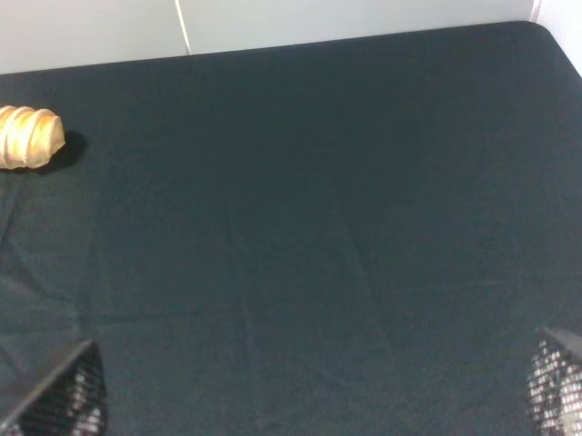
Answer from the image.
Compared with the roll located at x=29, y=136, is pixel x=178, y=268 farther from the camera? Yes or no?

no

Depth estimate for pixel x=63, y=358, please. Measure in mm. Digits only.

98

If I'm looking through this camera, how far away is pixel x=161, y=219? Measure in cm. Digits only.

47.6

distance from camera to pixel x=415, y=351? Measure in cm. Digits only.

37.3

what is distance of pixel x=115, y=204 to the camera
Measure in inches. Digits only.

19.4

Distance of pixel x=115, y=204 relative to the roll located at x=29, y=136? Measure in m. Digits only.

0.103

